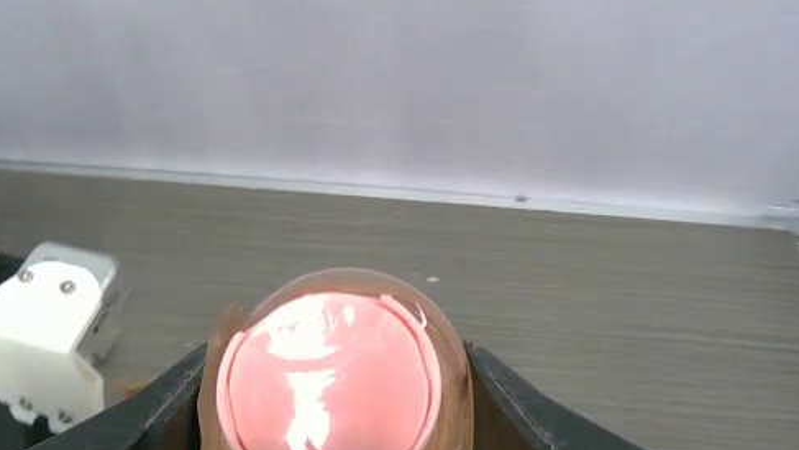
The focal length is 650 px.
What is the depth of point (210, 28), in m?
0.622
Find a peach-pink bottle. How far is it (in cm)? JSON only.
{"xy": [337, 404], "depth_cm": 10.7}
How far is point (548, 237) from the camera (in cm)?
71.3
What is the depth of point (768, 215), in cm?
71.8
